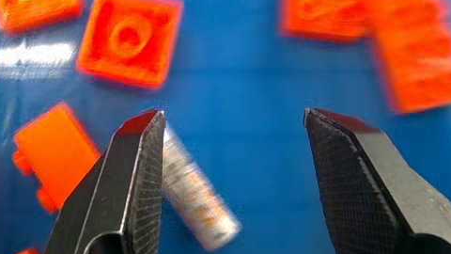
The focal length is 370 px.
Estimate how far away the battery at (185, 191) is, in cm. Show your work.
Real size ≈ 1.6 cm
Opposite edges: (170, 203), (206, 177)
Apparent size = √((206 - 170)² + (203 - 177)²) = 44 px
Distance = focal length × real size / apparent size = 370 × 1.6 / 44 = 13.5 cm
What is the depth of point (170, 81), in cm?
14.9
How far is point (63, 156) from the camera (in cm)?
12.1
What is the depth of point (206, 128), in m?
0.146
